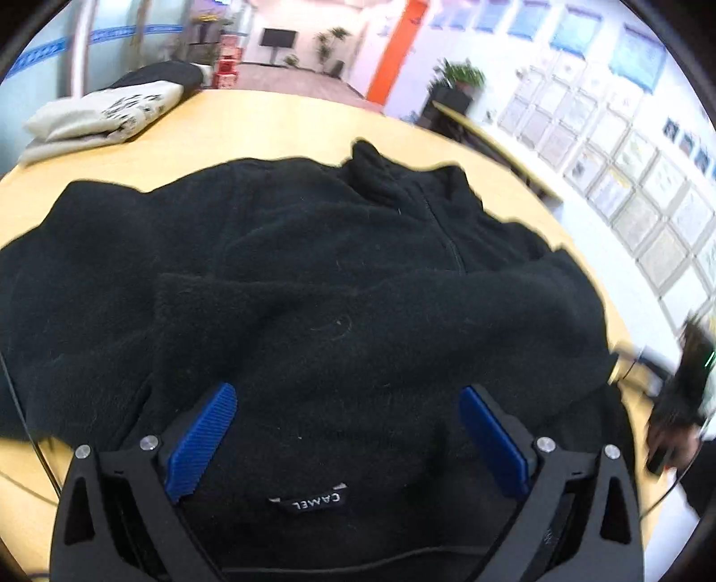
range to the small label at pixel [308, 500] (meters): 0.106
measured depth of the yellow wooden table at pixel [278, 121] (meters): 0.393
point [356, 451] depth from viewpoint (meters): 0.126
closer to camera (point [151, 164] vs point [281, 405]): point [281, 405]
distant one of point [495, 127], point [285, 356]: point [495, 127]
